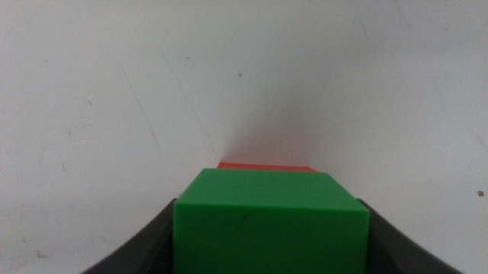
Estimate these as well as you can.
Question: Would you say the end effector should go up or down, in its camera view, to point directly at the cube seen at (x=271, y=223)?
Answer: up

